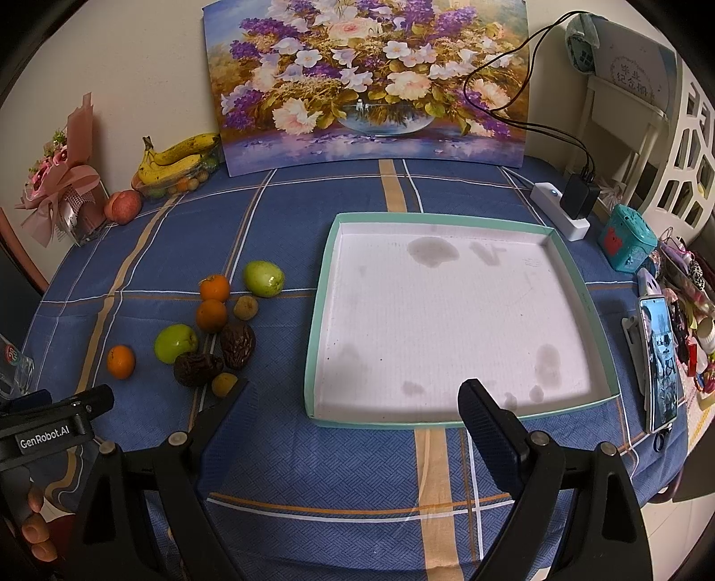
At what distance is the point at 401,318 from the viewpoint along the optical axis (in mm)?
252

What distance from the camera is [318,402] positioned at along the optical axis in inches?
8.26

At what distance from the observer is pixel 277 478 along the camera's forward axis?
0.578ft

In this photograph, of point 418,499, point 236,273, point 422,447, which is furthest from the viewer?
point 236,273

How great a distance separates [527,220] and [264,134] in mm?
456

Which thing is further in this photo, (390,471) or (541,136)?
(541,136)

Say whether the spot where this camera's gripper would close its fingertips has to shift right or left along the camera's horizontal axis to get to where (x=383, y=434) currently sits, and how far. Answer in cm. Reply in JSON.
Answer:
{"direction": "right", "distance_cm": 2.0}

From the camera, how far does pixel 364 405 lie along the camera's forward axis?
8.22 inches

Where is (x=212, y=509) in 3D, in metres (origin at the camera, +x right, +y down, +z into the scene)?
(-0.117, 0.166, 0.156)

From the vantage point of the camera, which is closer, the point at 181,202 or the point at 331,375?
the point at 331,375

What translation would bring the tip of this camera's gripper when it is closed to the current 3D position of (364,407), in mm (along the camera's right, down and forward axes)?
(6, 43, 79)

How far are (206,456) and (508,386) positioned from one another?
228 millimetres

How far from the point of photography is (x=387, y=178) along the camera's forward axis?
388 millimetres

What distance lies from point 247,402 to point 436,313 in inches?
7.83

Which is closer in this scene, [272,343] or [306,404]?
[306,404]

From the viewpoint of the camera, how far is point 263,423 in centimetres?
20.4

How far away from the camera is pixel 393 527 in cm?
15.0

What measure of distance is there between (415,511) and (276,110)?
0.56m

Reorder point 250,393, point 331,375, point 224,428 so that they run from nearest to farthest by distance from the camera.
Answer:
point 224,428, point 250,393, point 331,375

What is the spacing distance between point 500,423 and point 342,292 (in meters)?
0.21

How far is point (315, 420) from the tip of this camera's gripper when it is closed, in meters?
0.07

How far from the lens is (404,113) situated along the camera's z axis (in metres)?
0.38

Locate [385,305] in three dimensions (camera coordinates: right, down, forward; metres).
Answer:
(0.028, -0.001, 0.261)

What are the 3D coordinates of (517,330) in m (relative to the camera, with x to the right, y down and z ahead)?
(0.157, 0.023, 0.234)

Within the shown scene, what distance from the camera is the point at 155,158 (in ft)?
1.33

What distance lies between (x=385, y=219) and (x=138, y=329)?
0.33m

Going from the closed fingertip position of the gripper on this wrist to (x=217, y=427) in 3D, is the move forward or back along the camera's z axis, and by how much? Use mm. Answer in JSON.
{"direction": "back", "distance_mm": 57}
